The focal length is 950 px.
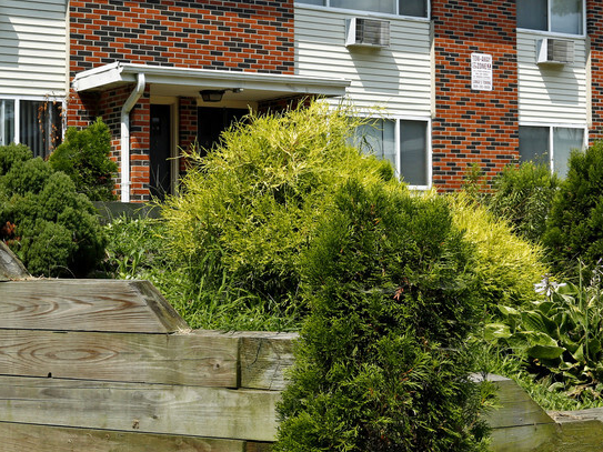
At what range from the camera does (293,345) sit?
3.75 meters

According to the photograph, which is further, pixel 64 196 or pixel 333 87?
pixel 333 87

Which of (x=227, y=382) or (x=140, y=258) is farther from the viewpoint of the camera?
(x=140, y=258)

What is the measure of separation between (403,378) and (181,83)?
9371 mm

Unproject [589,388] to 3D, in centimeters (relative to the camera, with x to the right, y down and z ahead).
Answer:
(145, 81, 497)

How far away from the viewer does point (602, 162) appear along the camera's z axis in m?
7.47

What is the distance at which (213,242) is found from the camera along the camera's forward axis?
16.0ft

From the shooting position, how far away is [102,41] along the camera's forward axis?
494 inches

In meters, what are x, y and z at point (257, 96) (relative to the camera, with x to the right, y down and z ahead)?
(-0.65, -1.89, 13.68)

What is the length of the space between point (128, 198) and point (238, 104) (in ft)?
9.33

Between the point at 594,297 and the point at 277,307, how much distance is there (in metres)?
1.79

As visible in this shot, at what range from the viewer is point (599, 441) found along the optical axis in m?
4.35

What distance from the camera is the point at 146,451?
395 cm

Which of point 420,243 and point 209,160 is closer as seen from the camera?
point 420,243

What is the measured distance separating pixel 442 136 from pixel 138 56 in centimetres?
567

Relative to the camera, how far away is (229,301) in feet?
15.7

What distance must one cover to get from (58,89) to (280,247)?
848 centimetres

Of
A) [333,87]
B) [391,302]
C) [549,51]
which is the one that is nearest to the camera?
[391,302]

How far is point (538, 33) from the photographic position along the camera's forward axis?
17315 millimetres

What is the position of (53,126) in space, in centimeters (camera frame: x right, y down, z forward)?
(-327, -132, 1229)

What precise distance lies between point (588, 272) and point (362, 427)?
4512 millimetres

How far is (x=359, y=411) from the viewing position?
3180 millimetres

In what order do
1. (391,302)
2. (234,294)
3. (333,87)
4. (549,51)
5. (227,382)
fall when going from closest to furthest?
(391,302) < (227,382) < (234,294) < (333,87) < (549,51)
